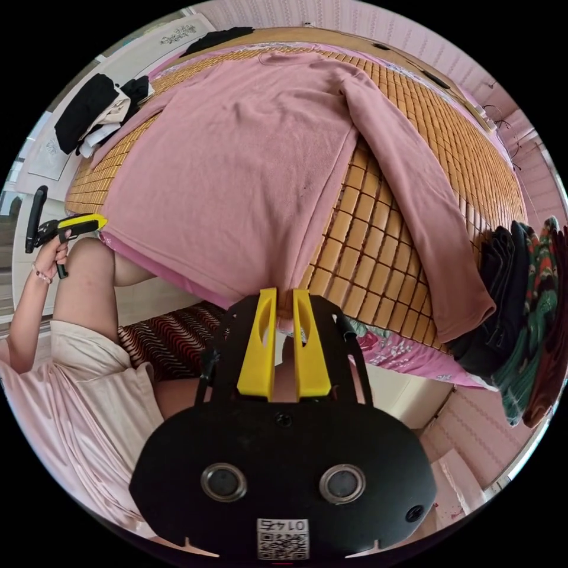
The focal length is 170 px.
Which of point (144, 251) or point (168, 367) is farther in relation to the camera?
point (168, 367)

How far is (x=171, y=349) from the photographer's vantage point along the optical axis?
332mm

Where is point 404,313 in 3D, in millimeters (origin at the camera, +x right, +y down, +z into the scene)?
(161, 31, 187)

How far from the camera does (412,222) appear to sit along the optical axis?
0.17 metres

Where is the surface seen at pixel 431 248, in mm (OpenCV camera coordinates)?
(202, -58, 171)

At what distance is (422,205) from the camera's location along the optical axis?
16.8 centimetres

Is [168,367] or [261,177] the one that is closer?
[261,177]

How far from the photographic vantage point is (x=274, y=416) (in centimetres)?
4.5

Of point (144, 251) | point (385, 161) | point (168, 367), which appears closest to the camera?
point (385, 161)

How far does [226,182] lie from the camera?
18.8cm

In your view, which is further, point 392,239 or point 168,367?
point 168,367

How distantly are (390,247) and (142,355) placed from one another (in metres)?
0.49

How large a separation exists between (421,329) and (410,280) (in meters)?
0.07

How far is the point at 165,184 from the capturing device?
19.8 cm

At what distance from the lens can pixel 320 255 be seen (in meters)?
0.19

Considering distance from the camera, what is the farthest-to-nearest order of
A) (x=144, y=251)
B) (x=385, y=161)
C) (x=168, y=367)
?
(x=168, y=367), (x=144, y=251), (x=385, y=161)

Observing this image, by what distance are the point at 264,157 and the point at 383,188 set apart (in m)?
0.17

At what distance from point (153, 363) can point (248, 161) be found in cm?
41.5

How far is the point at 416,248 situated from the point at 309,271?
152mm

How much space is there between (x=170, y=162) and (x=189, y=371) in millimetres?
424

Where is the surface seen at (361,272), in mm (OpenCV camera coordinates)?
(94, -22, 191)

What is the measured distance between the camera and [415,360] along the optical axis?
7.78 inches

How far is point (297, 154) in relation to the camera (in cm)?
17.4
